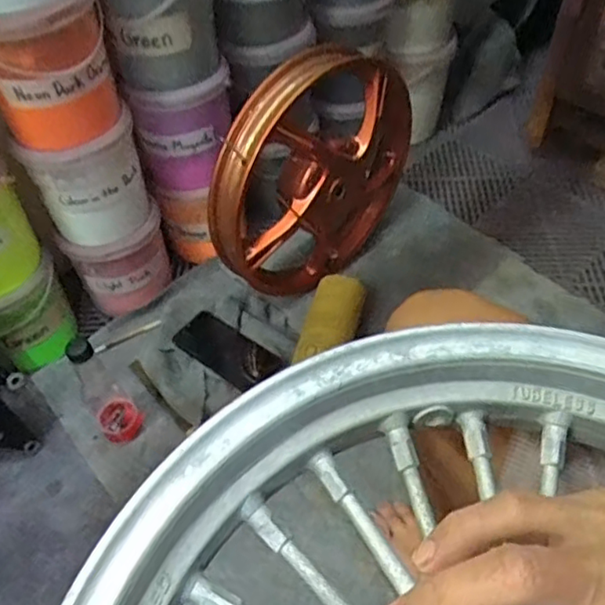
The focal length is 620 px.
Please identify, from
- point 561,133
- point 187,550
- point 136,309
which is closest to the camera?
point 187,550

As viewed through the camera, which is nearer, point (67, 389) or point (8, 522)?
point (8, 522)

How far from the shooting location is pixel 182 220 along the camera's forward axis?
101.7 cm

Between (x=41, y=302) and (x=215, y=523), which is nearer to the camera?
(x=215, y=523)

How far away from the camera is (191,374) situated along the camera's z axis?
0.924 meters

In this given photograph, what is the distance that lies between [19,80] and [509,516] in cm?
69.0

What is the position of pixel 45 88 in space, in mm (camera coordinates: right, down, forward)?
(-291, -242, 705)

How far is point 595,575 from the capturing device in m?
0.195

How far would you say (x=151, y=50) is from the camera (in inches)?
31.40

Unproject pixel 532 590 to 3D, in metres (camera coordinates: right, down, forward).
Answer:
(0.068, 0.086, 0.186)

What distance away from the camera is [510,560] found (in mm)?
190

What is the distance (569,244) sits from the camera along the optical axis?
107.9 cm

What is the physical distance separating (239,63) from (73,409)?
22.02 inches

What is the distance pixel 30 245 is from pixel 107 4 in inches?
13.18

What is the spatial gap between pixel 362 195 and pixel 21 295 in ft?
1.730

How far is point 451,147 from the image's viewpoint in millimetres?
1271

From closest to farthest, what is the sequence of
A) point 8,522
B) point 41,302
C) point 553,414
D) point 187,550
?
point 187,550 < point 553,414 < point 8,522 < point 41,302

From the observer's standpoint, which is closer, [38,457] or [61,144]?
[61,144]

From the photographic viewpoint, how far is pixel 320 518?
2.631ft

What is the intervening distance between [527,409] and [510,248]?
2.690 feet

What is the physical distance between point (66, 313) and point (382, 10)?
2.291 feet

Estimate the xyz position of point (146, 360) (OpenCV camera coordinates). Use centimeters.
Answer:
(-23.3, 8.7, 93.0)

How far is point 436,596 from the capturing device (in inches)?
7.64
